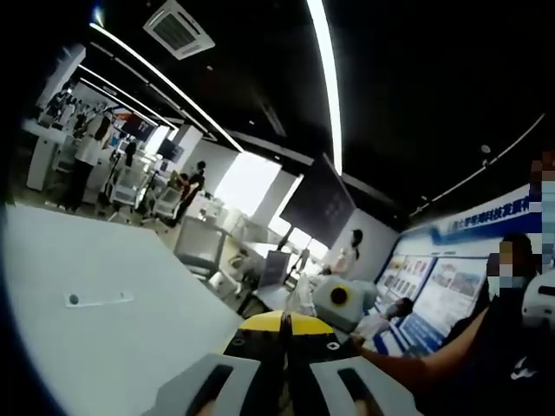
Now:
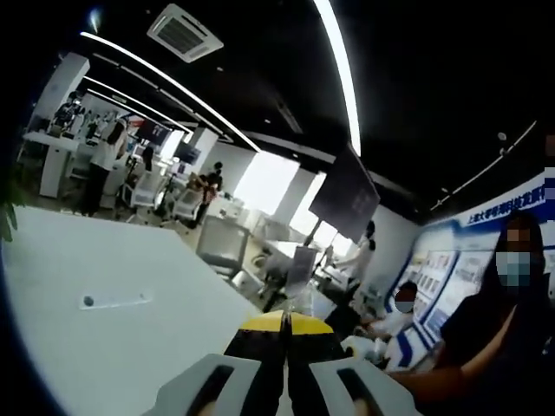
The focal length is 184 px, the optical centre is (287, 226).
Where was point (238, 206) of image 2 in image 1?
[218, 206]
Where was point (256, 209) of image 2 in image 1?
[235, 209]
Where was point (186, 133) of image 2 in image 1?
[172, 129]
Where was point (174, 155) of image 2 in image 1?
[158, 152]
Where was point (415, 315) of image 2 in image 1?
[392, 319]
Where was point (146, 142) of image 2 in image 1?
[132, 138]
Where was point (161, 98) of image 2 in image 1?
[150, 93]
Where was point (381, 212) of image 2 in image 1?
[360, 217]
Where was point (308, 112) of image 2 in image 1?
[292, 115]
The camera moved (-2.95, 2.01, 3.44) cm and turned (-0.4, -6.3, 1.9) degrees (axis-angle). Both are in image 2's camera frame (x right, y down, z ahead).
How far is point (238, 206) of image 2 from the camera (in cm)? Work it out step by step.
In image 1: (218, 206)
Lens distortion: small
Without the rotation = (218, 206) rotated by (0.4, 6.3, -1.9) degrees = (240, 207)
Parallax in x = 240 - 238 = 2 px, too small to triangulate
Depth by eye ≈ 461.9 cm
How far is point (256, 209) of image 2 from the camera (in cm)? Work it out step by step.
In image 1: (235, 209)
Lens distortion: small
Without the rotation = (235, 209) rotated by (0.4, 6.3, -1.9) degrees = (256, 209)
Parallax in x = 256 - 256 = 0 px, too small to triangulate
Depth by eye ≈ 544.3 cm
